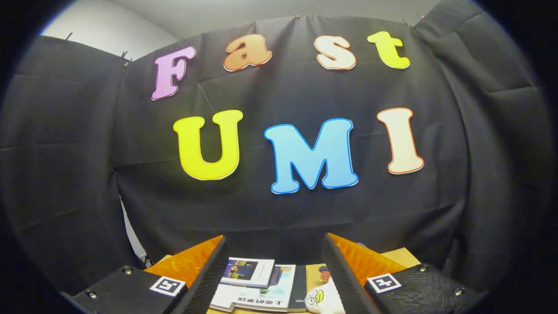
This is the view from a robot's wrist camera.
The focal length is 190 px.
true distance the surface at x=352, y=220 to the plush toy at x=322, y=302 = 422 millimetres
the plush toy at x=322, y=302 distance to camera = 348 millimetres
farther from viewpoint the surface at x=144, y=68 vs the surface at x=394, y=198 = the surface at x=144, y=68
